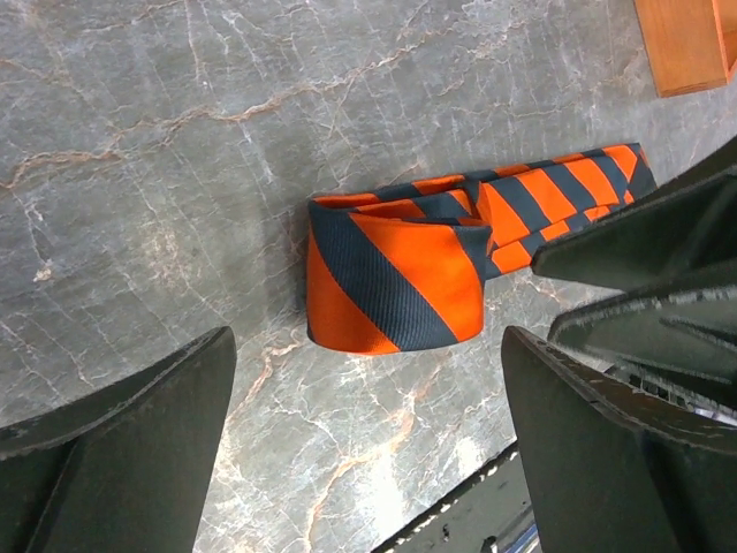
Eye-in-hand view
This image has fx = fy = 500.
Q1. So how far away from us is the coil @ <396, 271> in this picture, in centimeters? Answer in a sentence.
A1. From the lens, the coil @ <396, 271> is about 17.3 centimeters away.

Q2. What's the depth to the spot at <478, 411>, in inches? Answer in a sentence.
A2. The spot at <478, 411> sits 10.9 inches from the camera.

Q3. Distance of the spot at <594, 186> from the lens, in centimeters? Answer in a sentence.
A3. Along the camera's viewing axis, the spot at <594, 186> is 32.0 centimeters out.

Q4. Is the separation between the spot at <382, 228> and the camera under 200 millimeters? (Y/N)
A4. Y

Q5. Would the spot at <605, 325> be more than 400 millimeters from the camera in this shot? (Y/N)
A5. N

